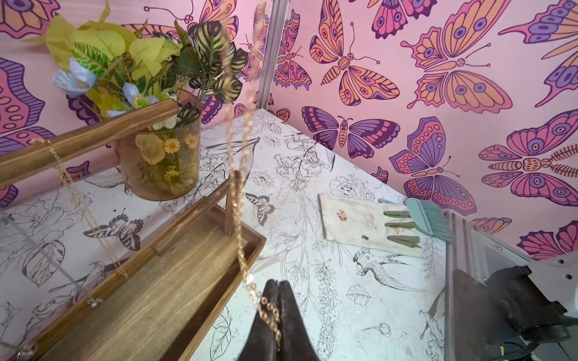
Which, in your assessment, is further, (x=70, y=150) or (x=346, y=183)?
(x=346, y=183)

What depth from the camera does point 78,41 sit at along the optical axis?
0.792ft

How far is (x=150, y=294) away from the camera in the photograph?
1.001 feet

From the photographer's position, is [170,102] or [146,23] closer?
[170,102]

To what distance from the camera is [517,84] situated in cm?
43.4

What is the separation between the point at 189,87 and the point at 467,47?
24.26 inches

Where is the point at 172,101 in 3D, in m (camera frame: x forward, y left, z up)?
(0.217, 0.114, 0.075)

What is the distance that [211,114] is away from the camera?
0.656 m

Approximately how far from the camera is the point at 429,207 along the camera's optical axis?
0.597 m

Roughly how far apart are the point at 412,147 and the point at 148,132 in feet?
2.174

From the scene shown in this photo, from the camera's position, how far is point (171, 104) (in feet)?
0.707

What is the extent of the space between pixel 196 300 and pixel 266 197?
24.5 centimetres

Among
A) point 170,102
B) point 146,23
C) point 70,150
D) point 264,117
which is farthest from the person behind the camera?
point 264,117

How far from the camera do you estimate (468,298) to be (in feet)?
1.349

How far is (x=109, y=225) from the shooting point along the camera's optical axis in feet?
1.189

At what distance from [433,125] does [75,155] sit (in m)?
0.707

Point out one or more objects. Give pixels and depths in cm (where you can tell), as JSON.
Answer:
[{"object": "necklace", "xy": [249, 279]}, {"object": "stand", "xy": [163, 291], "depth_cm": 31.2}]

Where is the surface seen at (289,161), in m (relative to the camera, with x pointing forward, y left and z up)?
(0.616, -0.029, 0.044)
